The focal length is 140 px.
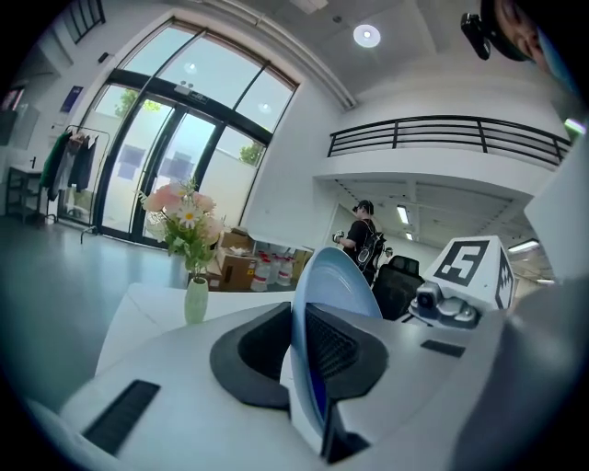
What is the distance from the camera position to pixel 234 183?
2351mm

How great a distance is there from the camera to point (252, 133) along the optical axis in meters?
2.250

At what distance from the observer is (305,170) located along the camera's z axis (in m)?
2.859

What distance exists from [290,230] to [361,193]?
2.309 meters

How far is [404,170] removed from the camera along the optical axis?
1.639 m

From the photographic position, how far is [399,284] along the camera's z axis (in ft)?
3.921

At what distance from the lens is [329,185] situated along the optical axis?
3.406 metres

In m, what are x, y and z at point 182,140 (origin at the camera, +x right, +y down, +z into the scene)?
(-1.816, -1.534, 1.622)

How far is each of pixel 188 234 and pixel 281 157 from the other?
2738 mm

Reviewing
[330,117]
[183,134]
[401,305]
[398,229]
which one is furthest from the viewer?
[398,229]

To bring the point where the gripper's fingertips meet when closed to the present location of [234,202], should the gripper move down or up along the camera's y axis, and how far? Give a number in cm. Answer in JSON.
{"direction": "up", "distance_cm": 65.0}

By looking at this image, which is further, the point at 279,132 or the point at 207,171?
the point at 279,132

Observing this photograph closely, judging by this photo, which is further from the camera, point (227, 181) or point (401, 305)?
point (227, 181)

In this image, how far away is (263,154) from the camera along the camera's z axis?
2.516m

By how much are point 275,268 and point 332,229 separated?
2302 mm

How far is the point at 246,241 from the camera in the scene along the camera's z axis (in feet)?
6.981

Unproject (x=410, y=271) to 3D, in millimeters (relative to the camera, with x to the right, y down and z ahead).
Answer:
(1201, 384, 1172)

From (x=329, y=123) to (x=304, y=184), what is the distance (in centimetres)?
188.2

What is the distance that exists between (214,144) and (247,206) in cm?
124.6

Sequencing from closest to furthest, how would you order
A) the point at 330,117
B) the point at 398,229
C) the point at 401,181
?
the point at 401,181 < the point at 330,117 < the point at 398,229

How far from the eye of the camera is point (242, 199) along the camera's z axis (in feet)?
8.233

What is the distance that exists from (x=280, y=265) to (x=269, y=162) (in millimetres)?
1876

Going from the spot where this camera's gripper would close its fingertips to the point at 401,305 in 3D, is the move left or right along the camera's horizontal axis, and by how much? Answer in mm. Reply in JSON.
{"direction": "right", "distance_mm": 1043}

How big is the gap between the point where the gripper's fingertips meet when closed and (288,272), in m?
2.362

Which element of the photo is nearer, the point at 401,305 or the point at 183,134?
the point at 401,305

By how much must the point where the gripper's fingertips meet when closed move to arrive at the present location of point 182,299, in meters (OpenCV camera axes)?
(-0.344, 0.141, 0.218)

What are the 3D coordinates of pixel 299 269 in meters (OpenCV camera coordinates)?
(0.092, 0.693, 2.755)
